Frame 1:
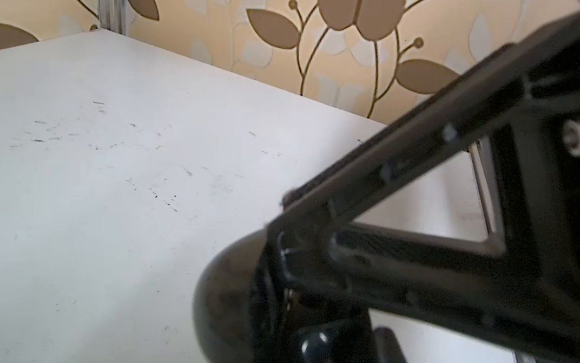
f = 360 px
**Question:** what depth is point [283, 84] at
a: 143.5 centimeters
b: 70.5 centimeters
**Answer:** b

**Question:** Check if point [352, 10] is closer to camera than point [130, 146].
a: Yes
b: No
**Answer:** b

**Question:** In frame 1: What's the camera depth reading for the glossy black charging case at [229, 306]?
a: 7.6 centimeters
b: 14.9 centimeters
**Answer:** a

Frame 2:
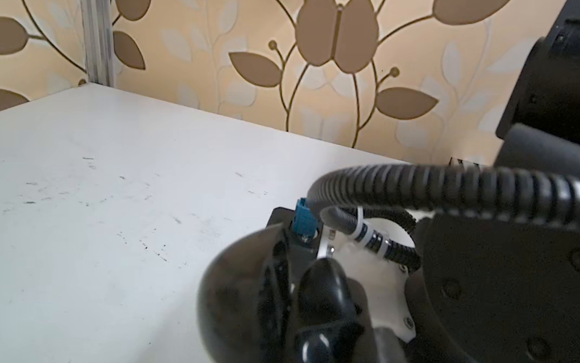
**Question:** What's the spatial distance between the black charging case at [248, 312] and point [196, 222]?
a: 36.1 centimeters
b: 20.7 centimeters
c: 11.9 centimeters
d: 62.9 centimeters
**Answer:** a

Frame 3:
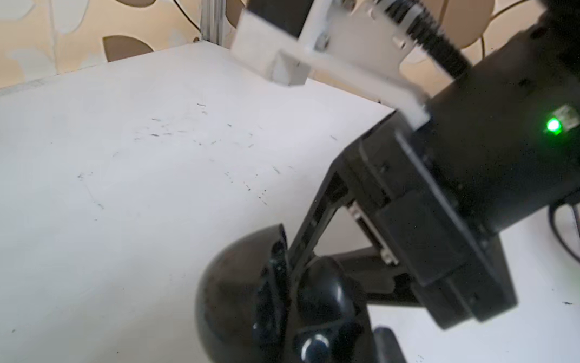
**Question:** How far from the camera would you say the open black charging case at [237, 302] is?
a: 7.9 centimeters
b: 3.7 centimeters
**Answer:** a

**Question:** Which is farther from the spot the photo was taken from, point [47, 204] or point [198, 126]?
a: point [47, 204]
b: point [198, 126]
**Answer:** b

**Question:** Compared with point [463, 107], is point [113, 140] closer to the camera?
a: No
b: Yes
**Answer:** a

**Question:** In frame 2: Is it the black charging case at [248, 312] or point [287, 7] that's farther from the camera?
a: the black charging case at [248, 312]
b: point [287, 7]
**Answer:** b

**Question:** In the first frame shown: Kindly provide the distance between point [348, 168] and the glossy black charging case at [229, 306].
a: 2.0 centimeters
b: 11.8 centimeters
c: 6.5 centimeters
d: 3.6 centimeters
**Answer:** d

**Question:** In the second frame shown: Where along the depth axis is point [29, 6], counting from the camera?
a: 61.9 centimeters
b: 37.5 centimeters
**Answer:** a

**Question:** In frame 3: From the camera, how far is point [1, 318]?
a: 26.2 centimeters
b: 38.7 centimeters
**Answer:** a

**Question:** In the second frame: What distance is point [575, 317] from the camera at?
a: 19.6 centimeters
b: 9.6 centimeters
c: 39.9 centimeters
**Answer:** b

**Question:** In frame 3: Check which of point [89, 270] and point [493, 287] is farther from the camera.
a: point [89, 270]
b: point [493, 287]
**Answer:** a

